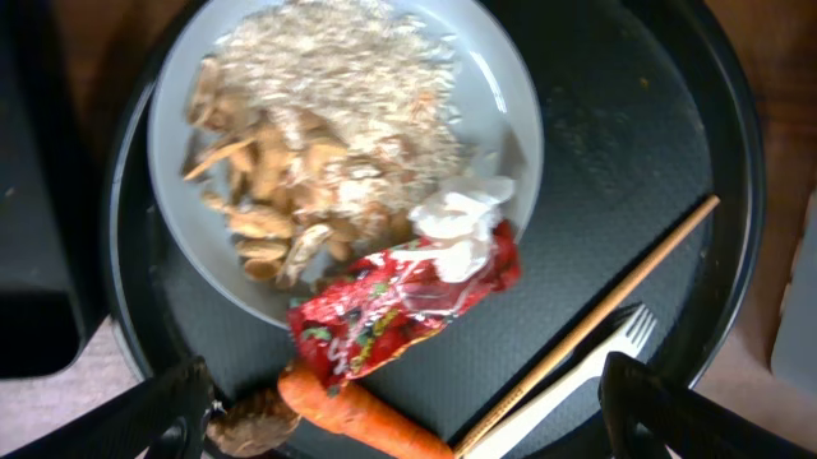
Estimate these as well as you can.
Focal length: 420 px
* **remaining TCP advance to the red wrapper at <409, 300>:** 105 mm.
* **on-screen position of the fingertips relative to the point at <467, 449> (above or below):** Above.
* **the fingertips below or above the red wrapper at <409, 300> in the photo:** Below.
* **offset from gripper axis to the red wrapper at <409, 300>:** Right: 1 mm, then down: 54 mm.
